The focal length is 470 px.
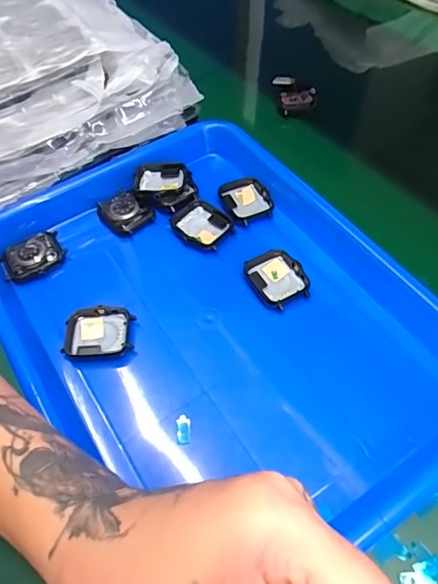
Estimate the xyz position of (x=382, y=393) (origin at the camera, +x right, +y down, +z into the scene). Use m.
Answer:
(0.104, 0.065, 0.297)

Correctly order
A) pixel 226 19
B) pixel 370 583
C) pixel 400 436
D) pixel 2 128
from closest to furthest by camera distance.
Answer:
pixel 370 583
pixel 400 436
pixel 2 128
pixel 226 19

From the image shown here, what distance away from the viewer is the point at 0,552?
0.862ft

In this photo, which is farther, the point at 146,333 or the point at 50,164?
the point at 50,164

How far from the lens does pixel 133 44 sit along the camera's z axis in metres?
0.377

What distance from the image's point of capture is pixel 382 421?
0.289 m

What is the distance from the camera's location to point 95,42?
365mm

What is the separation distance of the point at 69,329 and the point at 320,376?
17.5cm

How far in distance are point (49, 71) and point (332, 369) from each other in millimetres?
304

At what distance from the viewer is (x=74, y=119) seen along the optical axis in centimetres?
36.0

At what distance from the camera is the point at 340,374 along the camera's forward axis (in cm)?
31.0

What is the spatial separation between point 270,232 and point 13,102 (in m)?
0.217

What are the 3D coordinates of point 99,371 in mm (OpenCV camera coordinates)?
(-81, 54, 316)

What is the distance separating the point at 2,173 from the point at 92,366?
0.551 feet

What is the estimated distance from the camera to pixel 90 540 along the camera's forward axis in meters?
0.154

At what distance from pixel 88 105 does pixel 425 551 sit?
37.1 centimetres

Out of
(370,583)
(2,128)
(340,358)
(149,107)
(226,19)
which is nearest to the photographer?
(370,583)

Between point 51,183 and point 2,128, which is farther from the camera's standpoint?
point 51,183

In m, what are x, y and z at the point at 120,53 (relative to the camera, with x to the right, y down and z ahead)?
(-0.078, -0.190, 0.370)

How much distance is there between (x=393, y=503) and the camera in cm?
24.3

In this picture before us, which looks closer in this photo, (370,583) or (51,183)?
(370,583)

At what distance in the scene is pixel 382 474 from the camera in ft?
0.887

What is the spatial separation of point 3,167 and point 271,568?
33.6cm
